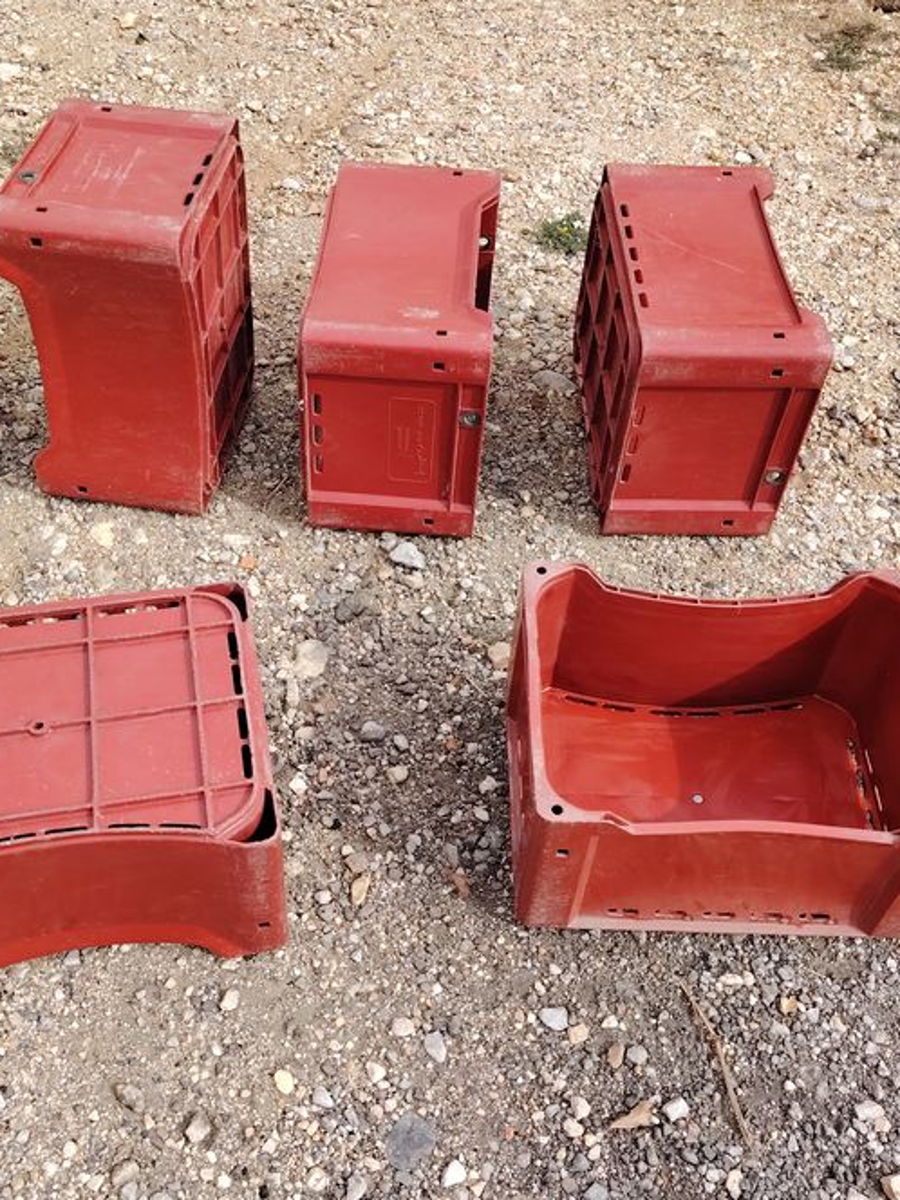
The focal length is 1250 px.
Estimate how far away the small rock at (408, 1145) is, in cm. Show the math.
Opposite edges: (408, 1112), (408, 1171)
True size ≈ 7.1 cm
Apparent size = 1171 - 1112 = 59 px
Distance = focal length × true size / apparent size = 1250 × 7.1 / 59 = 150.4 cm
